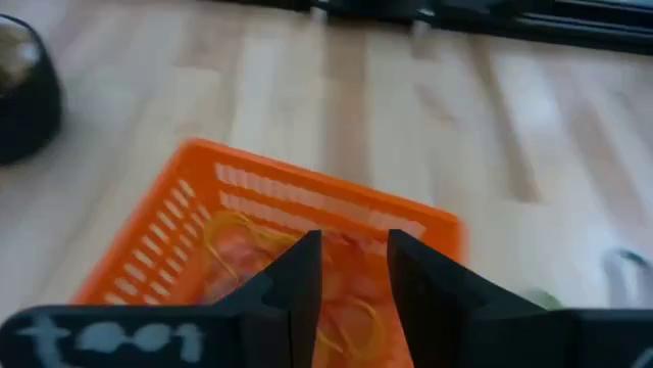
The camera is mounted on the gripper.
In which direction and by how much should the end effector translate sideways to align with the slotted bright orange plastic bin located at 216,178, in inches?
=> Left by 3.0 in.
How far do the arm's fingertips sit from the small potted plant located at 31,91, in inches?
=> 8.6 in.
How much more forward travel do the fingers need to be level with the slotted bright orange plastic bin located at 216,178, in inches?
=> 3.3 in.
